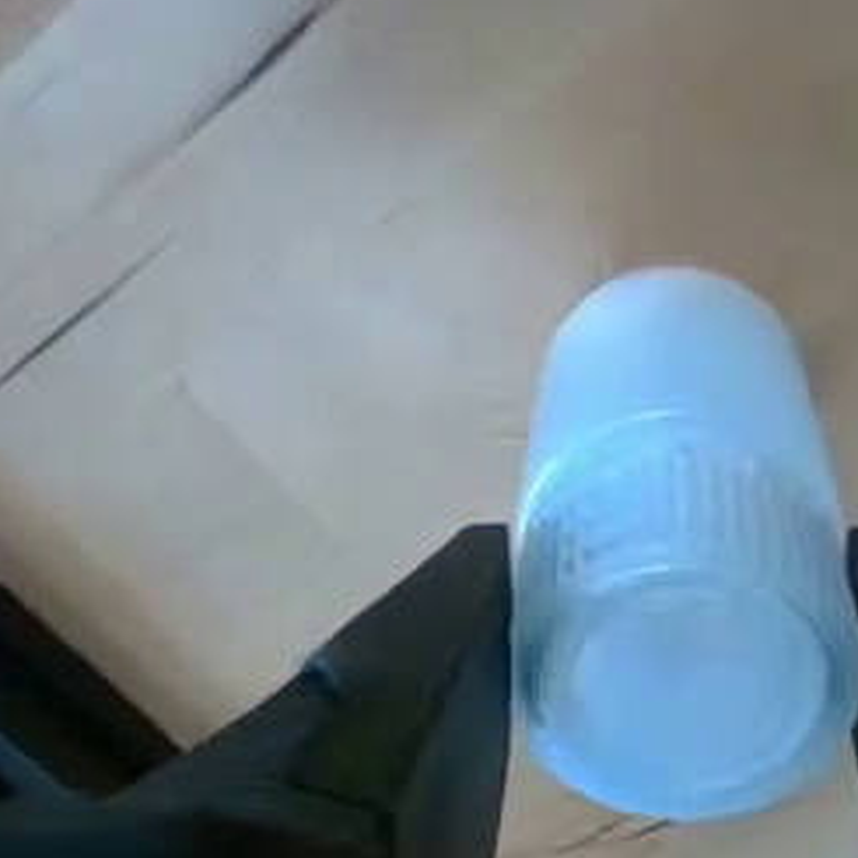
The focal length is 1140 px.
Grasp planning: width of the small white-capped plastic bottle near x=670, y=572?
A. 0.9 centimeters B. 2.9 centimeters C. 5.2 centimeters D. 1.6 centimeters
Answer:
B
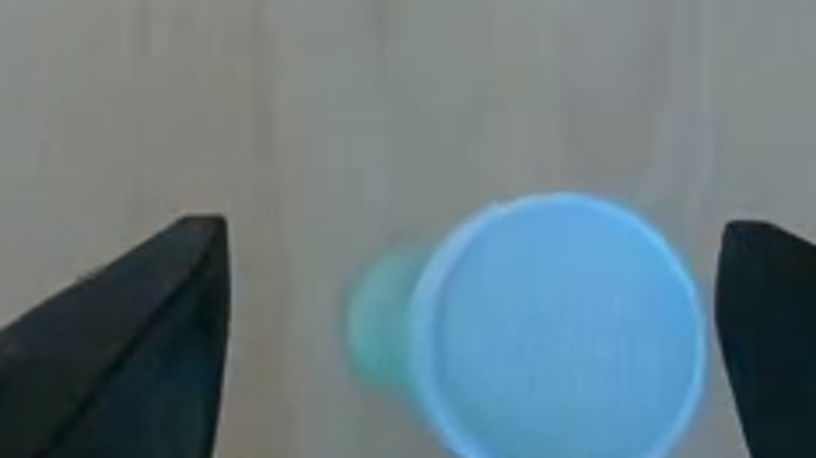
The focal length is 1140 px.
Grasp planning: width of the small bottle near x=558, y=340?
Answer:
2.6 centimeters
